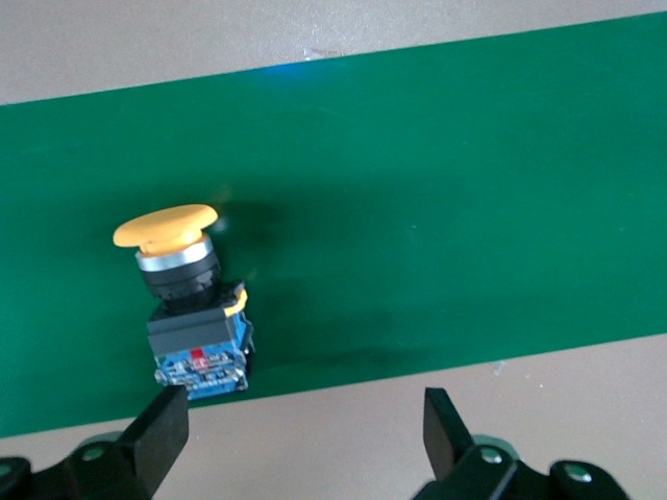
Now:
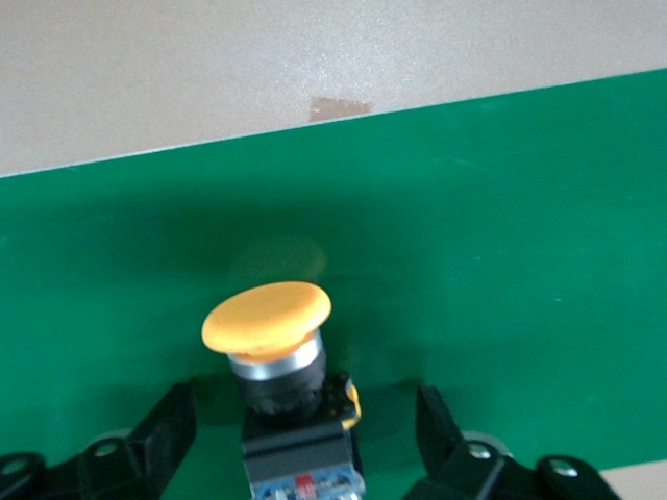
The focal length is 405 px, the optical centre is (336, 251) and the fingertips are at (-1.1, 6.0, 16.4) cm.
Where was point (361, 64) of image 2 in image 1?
[348, 20]
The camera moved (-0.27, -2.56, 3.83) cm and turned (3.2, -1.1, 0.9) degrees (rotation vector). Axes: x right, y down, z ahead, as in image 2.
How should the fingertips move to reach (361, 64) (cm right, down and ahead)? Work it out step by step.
Same point in image 1: (348, 20)
Lens distortion: small, but the point shifts too little to triangulate reliably
Depth ≈ 18.5 cm
Right of the camera = (x − centre x) × depth ÷ focal length = (361 − 336) × 18.5 ÷ 405 = 1.1 cm
Down from the camera = (y − centre y) × depth ÷ focal length = (64 − 251) × 18.5 ÷ 405 = -8.5 cm
From the fingertips = (right, down, depth) − fingertips = (1.1, -8.5, 18.5) − (-1.1, 6.0, 16.4) = (2.2, -14.5, 2.1) cm
Would the fingertips close on that exact spot? no
